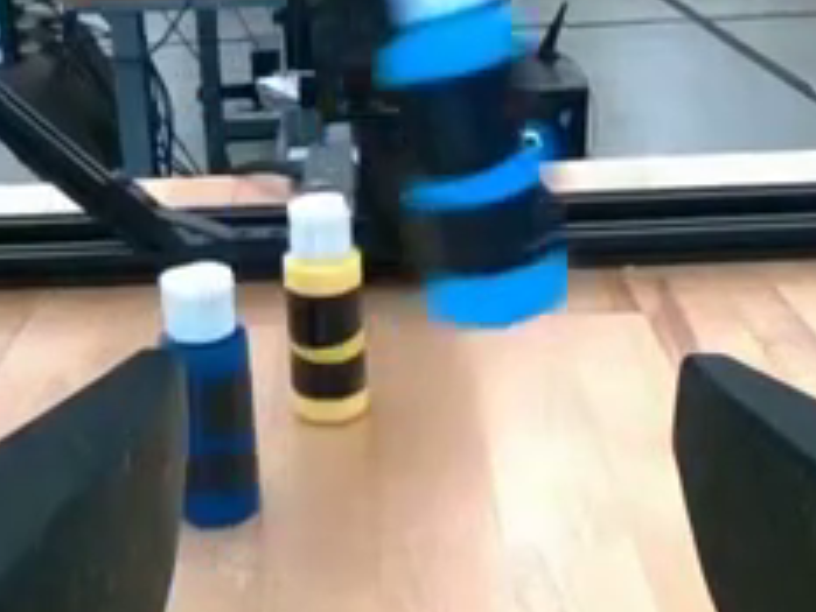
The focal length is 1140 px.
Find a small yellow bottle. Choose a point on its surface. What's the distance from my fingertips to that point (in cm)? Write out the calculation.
Where the fingertips would meet: at (448, 401), depth ≈ 10.9 cm
Small yellow bottle: at (323, 271), depth ≈ 48.2 cm
Ahead = object depth - fingertip depth = 48.2 - 10.9 = 37.3 cm
Right of the fingertips ≈ -1.6 cm
Down from the fingertips ≈ 0.8 cm
Straight-line distance = √(ahead² + right² + down²) = √(37.3² + (-1.6)² + 0.8²) = 37.3 cm
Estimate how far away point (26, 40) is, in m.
2.030
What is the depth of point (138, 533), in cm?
8.7
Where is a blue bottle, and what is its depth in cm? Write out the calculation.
Pixel: (208, 340)
Opposite edges: (198, 263), (226, 527)
Size in the image = √((226 - 198)² + (527 - 263)²) = 265 px
Actual size ≈ 10.4 cm
Depth = focal length · actual size / size in the image = 1140 · 10.4 / 265 = 44.7 cm
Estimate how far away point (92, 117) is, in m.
2.090
